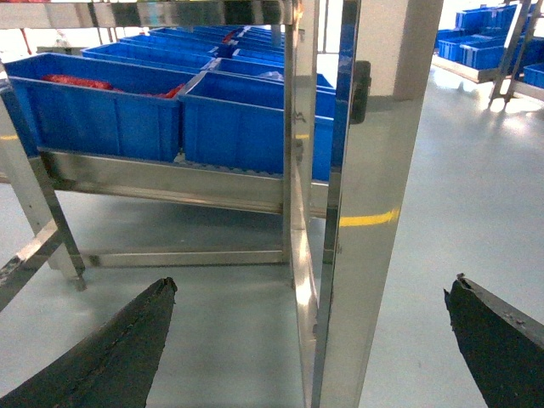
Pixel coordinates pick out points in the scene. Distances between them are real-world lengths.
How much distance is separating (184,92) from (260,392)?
703 millimetres

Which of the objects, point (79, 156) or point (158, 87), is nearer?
point (79, 156)

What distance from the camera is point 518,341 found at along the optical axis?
72 mm

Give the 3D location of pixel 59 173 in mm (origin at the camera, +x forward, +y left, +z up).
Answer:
(850, 546, 93)

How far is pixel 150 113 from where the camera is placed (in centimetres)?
82.0

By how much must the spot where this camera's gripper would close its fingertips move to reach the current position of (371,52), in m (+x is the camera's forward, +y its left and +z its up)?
(0.053, -0.034, 0.096)

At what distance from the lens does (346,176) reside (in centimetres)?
19.2

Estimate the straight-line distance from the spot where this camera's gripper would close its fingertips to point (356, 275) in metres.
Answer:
0.13

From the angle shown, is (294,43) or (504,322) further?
(294,43)

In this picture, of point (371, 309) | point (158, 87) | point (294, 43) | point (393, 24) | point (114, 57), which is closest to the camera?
point (393, 24)

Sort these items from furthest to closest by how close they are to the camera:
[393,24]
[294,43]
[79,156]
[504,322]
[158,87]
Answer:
[158,87]
[79,156]
[294,43]
[393,24]
[504,322]

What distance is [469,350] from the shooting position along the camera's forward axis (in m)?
0.09

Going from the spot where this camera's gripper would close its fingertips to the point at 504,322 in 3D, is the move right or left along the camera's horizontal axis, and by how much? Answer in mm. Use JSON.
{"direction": "right", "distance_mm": 43}

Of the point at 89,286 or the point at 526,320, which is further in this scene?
the point at 89,286

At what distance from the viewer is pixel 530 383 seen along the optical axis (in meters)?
0.07

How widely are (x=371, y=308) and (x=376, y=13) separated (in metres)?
0.19

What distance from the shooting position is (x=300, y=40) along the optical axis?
2.160 ft

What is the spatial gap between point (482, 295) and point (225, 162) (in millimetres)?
850

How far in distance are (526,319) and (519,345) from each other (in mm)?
10

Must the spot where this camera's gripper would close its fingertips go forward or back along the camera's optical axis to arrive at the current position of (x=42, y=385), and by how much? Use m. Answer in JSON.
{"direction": "back", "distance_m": 0.037}

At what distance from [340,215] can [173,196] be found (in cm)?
75.2

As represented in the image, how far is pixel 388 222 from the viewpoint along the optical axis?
19.6cm

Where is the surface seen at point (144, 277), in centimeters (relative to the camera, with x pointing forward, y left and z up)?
(94.3, 36.6, -18.6)

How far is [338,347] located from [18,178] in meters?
0.83

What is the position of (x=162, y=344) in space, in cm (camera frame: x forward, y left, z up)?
(9.6, 3.2, -3.8)

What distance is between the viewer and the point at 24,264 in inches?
27.17

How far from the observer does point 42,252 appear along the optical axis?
2.419 feet
